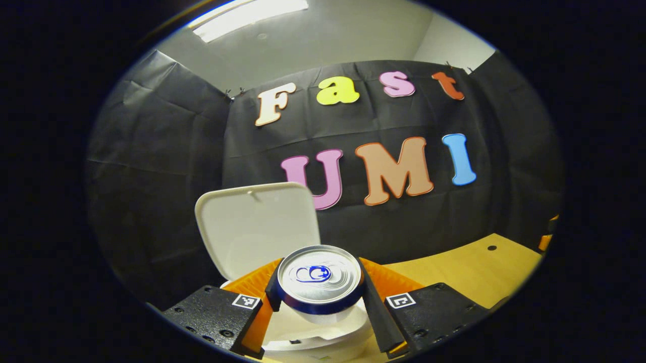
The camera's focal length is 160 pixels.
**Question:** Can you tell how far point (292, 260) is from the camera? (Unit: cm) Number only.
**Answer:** 11.8

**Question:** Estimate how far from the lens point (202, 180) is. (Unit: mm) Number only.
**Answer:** 683

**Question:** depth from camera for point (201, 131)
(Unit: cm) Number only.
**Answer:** 68.1

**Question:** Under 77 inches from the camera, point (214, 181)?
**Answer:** yes

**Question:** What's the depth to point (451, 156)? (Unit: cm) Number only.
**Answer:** 60.8

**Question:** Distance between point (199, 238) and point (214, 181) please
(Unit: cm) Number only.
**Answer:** 39.8

